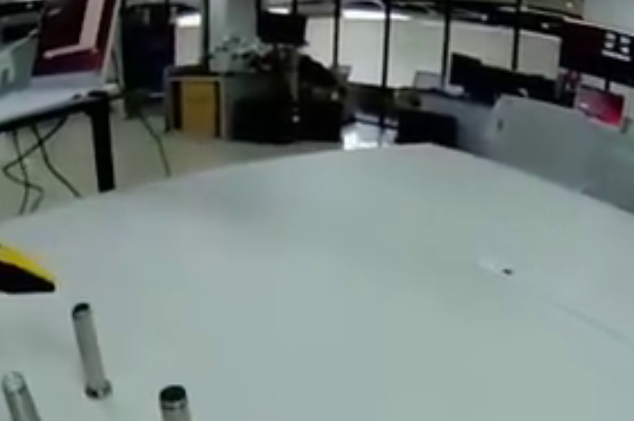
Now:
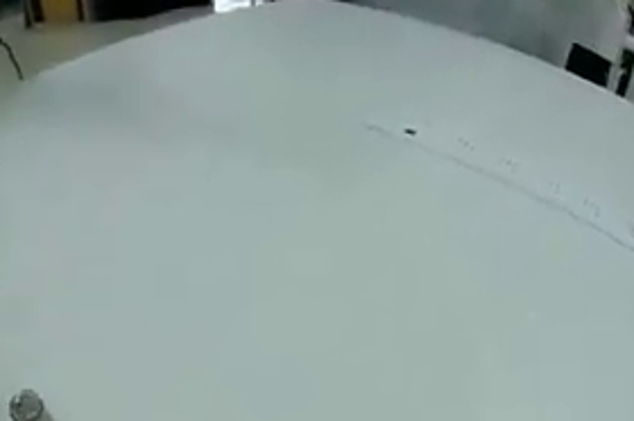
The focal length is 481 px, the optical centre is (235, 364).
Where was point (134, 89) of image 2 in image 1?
[273, 203]
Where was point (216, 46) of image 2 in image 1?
[348, 177]
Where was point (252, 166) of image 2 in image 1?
[370, 282]
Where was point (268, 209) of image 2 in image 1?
[380, 317]
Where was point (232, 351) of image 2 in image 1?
[336, 417]
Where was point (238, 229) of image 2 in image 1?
[353, 328]
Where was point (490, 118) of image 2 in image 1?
[581, 266]
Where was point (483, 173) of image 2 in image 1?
[568, 311]
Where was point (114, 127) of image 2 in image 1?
[254, 231]
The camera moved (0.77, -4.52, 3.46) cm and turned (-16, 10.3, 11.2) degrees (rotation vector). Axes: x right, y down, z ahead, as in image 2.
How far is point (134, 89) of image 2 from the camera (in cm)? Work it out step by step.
Same point in image 1: (273, 203)
Lens distortion: too large to triangulate
Depth by eye ≈ 46.7 cm
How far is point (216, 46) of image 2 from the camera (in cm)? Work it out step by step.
Same point in image 1: (348, 177)
Lens distortion: too large to triangulate
Depth by eye ≈ 56.6 cm
